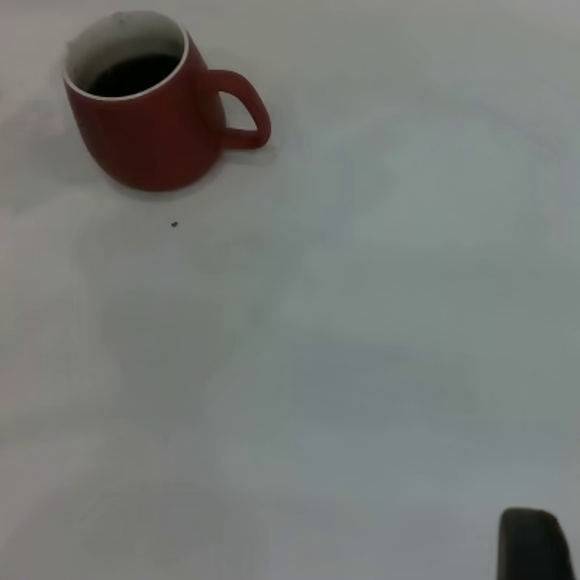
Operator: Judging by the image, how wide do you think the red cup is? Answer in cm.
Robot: 9.3 cm
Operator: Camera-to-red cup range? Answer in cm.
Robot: 53.5 cm
